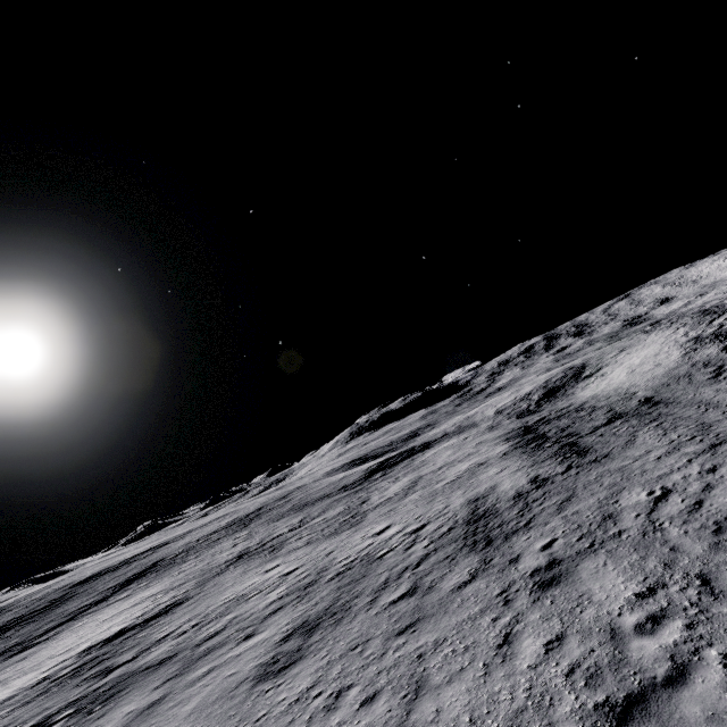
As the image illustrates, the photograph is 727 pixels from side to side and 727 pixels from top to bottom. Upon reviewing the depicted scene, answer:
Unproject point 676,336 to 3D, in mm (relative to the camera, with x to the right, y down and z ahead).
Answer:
(33281, -2839, 38656)

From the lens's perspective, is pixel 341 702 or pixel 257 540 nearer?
pixel 341 702

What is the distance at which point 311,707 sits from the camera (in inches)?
334

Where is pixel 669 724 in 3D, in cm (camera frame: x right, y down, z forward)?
(421, 496, 500)

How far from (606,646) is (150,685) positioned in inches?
618

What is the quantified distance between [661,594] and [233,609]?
18264 millimetres

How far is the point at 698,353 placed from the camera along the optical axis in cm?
2900

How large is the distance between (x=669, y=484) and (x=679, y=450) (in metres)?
3.36

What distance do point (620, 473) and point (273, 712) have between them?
558 inches

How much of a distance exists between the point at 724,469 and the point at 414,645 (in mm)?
10822

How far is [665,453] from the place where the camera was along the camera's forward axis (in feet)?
47.3

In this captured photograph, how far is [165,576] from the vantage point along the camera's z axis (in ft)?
114

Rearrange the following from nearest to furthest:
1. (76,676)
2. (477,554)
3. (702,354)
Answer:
(477,554)
(76,676)
(702,354)

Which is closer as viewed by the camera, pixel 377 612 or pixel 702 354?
pixel 377 612

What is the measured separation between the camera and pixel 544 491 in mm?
15773

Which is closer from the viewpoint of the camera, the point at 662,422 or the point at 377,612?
the point at 377,612

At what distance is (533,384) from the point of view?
5722 cm

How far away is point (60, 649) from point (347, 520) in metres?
21.6

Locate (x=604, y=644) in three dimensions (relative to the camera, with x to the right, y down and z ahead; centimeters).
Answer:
(448, 522, 675)

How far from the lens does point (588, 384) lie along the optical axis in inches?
1565

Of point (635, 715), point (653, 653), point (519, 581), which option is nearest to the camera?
point (635, 715)

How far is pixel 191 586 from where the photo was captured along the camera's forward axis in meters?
26.9

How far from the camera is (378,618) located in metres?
11.2
